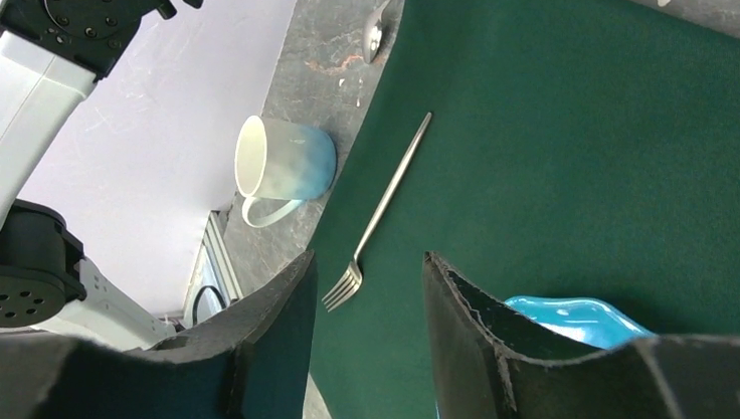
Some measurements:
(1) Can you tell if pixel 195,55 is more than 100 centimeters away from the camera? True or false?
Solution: False
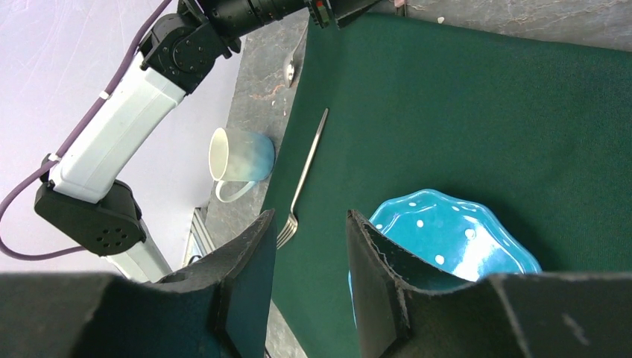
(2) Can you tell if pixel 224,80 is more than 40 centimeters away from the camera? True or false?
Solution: True
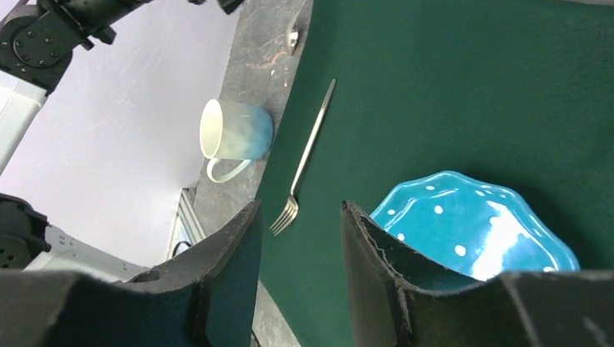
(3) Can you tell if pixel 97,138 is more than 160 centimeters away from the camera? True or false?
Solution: False
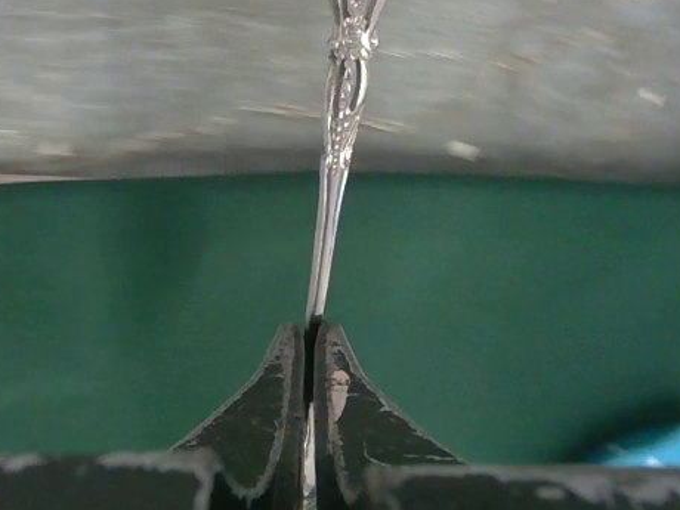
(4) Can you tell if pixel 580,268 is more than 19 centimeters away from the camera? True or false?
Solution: True
